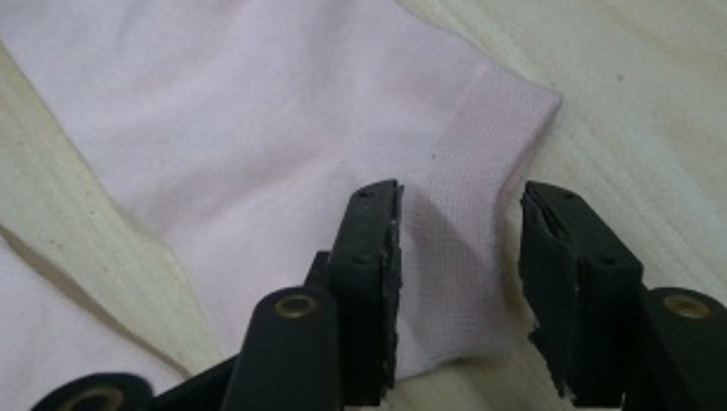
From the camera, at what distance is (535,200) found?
89mm

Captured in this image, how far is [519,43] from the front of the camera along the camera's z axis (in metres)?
0.12

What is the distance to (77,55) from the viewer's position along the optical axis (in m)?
0.14

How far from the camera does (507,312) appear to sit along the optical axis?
112 mm

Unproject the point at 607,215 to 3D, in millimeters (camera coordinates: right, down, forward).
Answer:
(56, 2, 115)

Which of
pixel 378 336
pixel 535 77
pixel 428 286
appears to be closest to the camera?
pixel 378 336

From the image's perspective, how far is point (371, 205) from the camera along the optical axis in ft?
0.29

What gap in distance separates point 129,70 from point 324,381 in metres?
0.11

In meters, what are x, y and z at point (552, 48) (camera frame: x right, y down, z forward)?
(0.046, -0.039, 0.122)

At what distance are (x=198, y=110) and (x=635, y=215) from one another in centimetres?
9.9

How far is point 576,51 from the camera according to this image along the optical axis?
0.396 feet

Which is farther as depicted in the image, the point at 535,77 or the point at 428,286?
the point at 535,77

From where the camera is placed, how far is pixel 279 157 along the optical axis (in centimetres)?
10.2

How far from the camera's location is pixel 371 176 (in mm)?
100

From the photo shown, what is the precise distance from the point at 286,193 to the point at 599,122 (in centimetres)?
7.5

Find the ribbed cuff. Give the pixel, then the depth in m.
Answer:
(473, 157), 0.098 m

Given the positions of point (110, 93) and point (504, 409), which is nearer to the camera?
point (504, 409)

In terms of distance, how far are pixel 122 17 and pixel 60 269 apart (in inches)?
2.54
